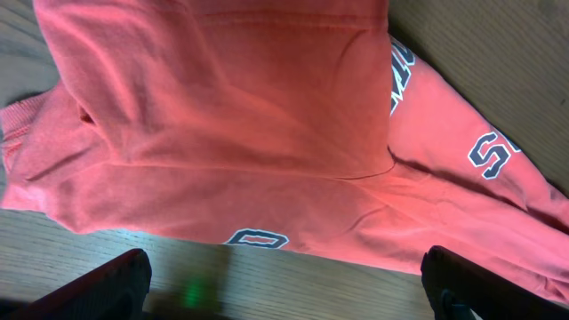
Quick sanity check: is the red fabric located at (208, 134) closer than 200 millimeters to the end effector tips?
yes
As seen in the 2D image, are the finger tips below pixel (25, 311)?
no
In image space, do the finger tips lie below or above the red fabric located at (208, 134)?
below
